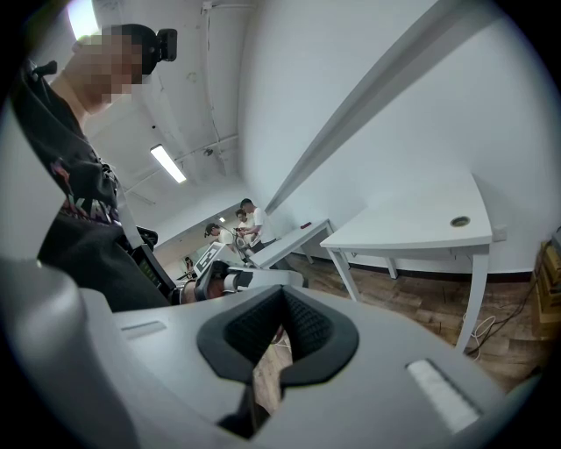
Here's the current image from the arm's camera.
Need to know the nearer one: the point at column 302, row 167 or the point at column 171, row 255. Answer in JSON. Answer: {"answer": "point at column 302, row 167"}
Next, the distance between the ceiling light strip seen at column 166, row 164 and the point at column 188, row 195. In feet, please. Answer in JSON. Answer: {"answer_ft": 5.9}
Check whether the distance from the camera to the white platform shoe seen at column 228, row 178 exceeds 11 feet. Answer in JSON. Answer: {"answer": null}
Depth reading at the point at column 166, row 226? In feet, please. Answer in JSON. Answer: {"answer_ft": 10.0}
